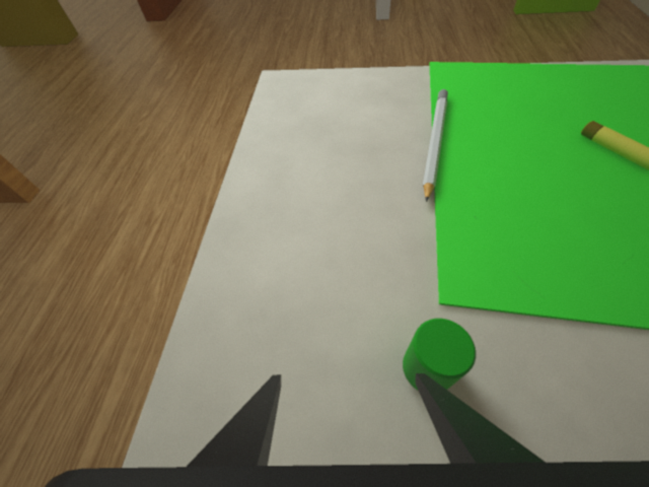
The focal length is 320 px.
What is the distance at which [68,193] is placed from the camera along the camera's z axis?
3.939 feet

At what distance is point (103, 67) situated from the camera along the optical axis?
1.768 meters

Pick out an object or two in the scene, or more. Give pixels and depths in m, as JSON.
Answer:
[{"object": "pencil", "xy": [435, 144], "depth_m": 0.268}, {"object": "cylinder", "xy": [439, 352], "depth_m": 0.145}]

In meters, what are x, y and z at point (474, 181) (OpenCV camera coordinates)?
(0.118, -0.049, 0.253)

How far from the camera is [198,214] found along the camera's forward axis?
109.8 centimetres

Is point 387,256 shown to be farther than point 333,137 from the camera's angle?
No

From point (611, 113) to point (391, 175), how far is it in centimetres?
21.4

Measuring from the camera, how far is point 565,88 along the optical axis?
316 millimetres

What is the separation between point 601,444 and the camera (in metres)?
0.154

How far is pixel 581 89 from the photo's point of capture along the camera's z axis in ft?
1.030

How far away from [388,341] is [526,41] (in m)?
2.066

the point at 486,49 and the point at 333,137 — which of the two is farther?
the point at 486,49

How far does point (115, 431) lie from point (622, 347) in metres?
0.925

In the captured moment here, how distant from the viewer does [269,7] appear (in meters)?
2.106

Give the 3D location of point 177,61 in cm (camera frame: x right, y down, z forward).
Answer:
(-80.0, -99.3, 175.3)

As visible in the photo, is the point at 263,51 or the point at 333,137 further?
the point at 263,51

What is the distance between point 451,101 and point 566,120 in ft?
0.329

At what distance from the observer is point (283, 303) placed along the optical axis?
20.7 centimetres
